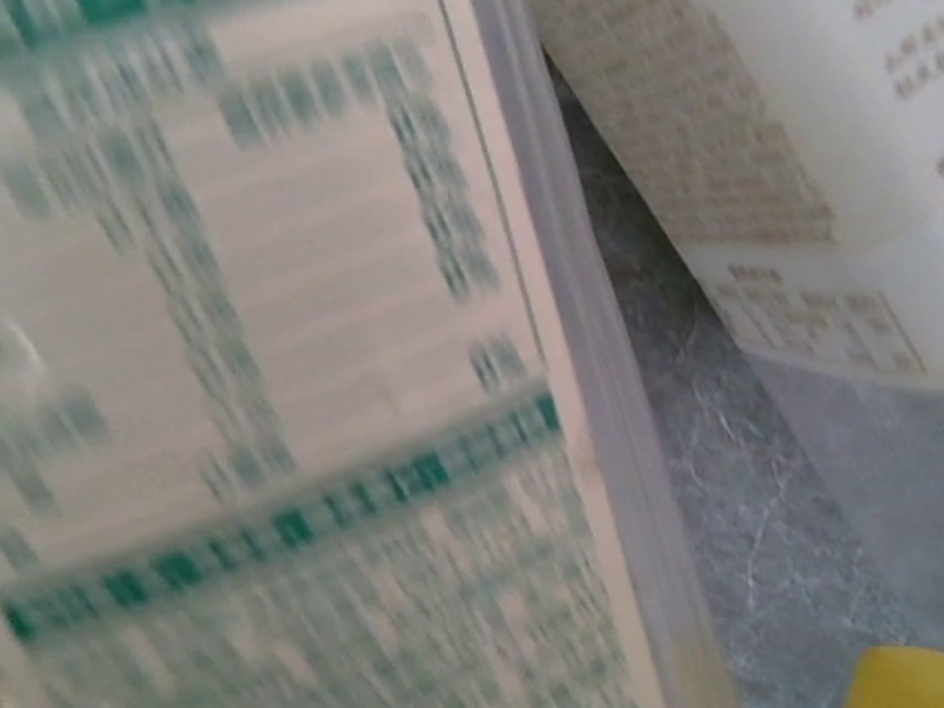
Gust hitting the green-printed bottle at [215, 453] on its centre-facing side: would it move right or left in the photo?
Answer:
left
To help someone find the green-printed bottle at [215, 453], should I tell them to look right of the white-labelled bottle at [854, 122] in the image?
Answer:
no
